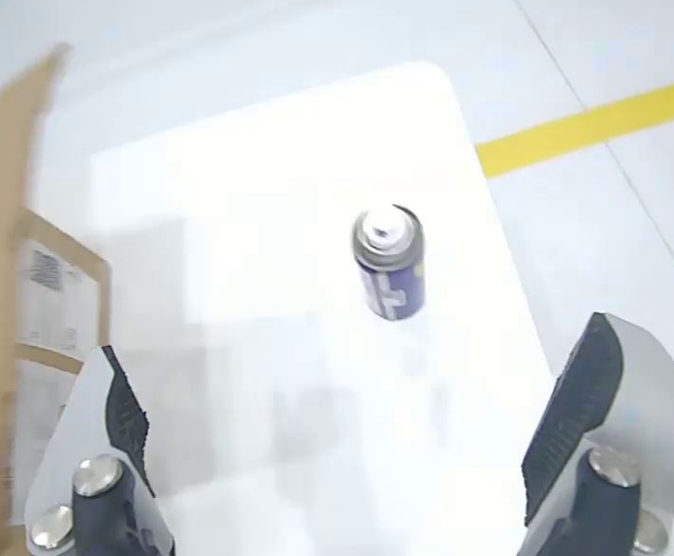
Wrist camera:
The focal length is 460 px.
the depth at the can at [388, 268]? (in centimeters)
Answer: 26.8 cm.
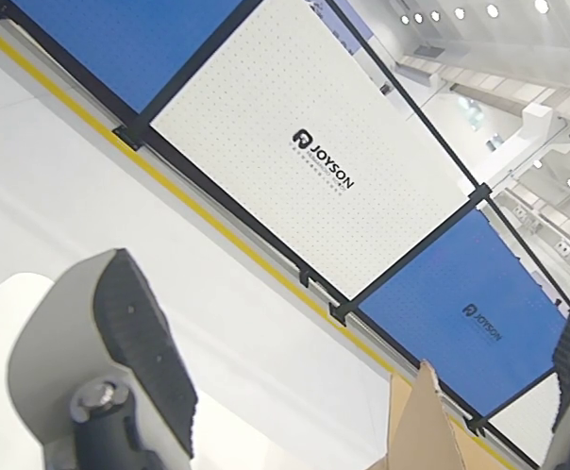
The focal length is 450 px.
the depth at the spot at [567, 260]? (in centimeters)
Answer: 859.4 cm.
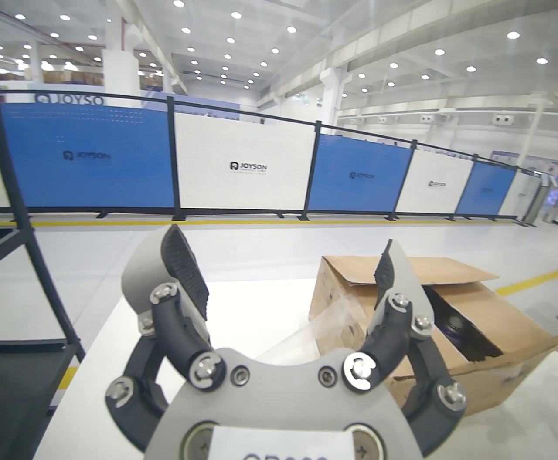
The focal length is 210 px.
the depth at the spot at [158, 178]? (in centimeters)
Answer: 201.7 cm.
